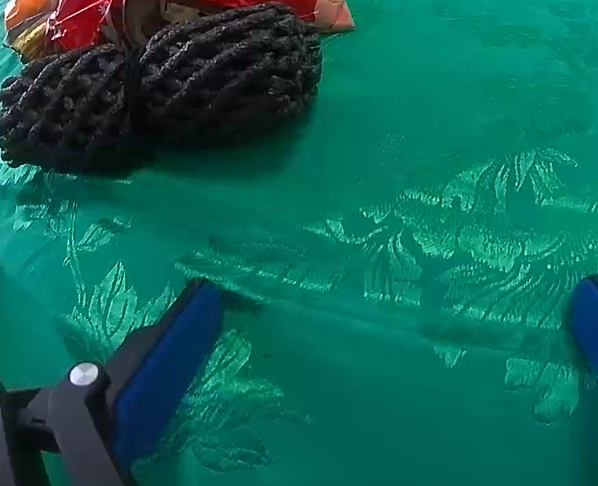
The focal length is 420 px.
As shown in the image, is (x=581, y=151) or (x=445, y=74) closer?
(x=581, y=151)

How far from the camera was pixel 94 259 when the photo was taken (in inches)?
5.32

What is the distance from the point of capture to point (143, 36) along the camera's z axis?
0.163m

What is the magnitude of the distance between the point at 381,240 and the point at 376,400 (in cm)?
4.6

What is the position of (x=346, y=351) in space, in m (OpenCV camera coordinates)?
(0.011, 0.028, 0.107)

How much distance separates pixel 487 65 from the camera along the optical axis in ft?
0.483

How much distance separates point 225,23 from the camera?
0.116m

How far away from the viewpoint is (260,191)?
0.137 metres

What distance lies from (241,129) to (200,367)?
0.074 m

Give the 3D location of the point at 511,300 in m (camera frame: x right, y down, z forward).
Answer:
(0.056, 0.017, 0.102)

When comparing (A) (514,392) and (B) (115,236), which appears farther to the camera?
(B) (115,236)

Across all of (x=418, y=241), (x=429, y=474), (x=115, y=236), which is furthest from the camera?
(x=115, y=236)

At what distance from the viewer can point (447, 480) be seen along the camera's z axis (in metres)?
0.086

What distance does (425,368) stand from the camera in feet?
0.328

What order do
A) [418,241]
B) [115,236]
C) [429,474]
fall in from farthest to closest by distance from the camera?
[115,236], [418,241], [429,474]

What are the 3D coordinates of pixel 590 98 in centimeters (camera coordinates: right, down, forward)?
(11.3, -5.4, 12.8)

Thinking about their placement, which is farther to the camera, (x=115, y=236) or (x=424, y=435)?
(x=115, y=236)

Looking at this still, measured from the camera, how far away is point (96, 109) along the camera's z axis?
0.409 feet

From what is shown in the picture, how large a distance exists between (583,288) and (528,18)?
145 millimetres

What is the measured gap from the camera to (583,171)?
11.4 centimetres

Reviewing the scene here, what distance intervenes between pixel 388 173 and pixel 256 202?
4.3 centimetres

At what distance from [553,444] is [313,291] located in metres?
0.076

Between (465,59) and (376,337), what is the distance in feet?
0.394
